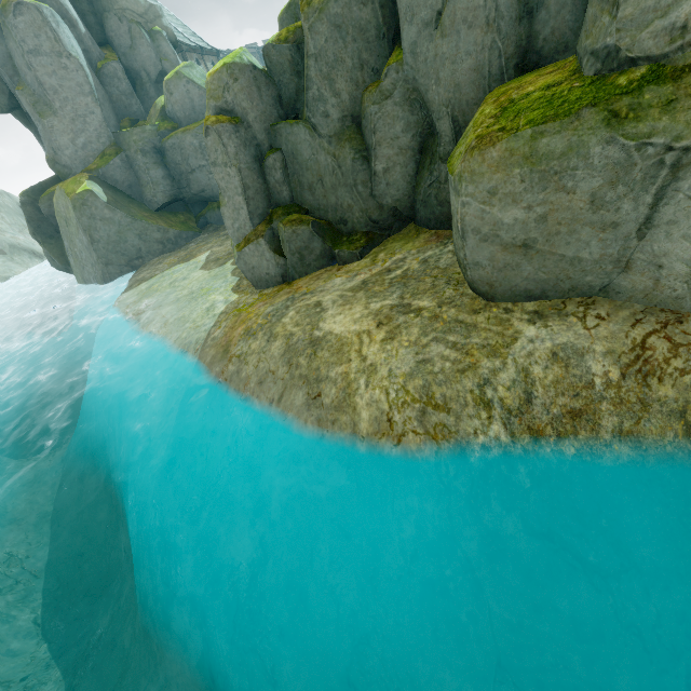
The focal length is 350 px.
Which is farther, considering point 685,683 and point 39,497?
point 39,497

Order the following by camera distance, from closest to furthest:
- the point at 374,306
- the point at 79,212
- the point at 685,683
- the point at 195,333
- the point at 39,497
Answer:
the point at 685,683, the point at 374,306, the point at 195,333, the point at 39,497, the point at 79,212

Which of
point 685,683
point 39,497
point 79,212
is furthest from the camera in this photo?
point 79,212

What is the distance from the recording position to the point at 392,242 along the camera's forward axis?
919cm

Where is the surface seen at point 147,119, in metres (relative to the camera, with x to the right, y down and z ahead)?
(-13.92, -15.90, 24.28)

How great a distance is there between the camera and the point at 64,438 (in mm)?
18375

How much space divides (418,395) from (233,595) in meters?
5.14

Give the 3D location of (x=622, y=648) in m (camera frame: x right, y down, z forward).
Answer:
(3.58, 3.91, 4.46)

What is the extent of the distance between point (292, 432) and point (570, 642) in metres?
5.14

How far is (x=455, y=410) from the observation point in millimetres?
5336

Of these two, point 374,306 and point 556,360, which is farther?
point 374,306

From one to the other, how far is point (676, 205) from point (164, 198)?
1016 inches

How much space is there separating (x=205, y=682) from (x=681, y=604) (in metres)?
8.62

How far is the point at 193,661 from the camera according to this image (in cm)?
739

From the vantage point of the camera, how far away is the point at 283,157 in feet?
32.4

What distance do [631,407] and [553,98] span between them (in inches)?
165

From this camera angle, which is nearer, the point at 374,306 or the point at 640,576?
the point at 640,576

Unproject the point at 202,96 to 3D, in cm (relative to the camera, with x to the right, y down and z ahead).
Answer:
(-888, -1544, 2144)

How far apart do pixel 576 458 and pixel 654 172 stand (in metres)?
3.70

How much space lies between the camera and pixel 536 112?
14.9ft

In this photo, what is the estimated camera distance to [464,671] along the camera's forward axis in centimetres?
494

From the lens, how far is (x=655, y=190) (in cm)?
422

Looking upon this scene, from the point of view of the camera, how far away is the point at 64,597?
12.5m
